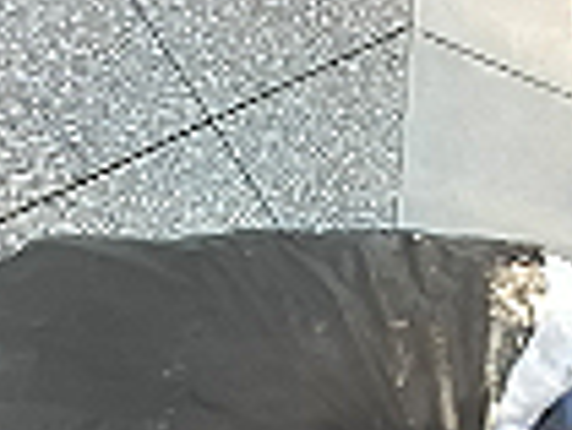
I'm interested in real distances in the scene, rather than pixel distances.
As the crow flies, point (552, 57) to point (133, 122) is 44.1 inches.
Along the camera's viewing axis, point (416, 40) is 45.5 inches out.
The direct distance between point (416, 40) and point (313, 8) works out to 10.4 inches.
Straight-line distance, point (351, 155) to point (427, 62): 13.2 inches.
The distance from the camera to point (552, 57) is 52.5 inches.
Seen from the camera, point (351, 155) lies at a depth of 39.6 inches.
In camera coordinates, point (226, 144) has a depth of 35.8 inches.
